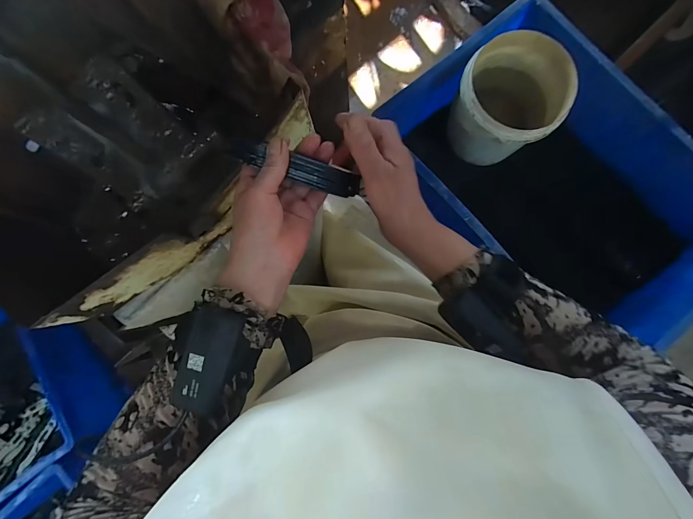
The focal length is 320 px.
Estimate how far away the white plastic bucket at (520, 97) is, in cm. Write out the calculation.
Opposite edges: (501, 33), (501, 161)
Physical size ≈ 20.7 cm
Apparent size = 161 − 33 = 128 px
Distance = focal length × physical size ÷ apparent size = 320 × 20.7 ÷ 128 = 51.8 cm
